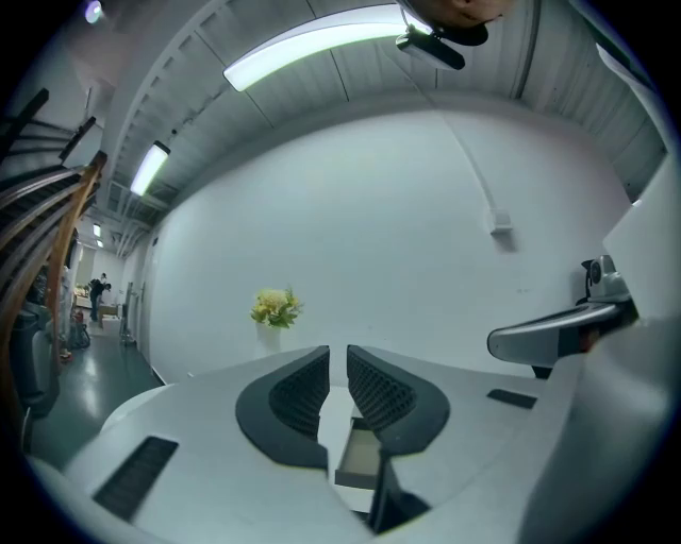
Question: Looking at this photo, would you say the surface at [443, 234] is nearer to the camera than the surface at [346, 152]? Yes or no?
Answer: yes

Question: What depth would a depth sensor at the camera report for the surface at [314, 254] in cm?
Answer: 67.1 cm

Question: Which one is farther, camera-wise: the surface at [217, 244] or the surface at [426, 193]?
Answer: the surface at [217, 244]

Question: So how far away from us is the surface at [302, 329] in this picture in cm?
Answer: 60.9 cm

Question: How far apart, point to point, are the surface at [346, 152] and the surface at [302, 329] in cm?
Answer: 92.1 cm

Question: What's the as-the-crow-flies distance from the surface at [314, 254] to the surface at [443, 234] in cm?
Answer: 51.4 cm

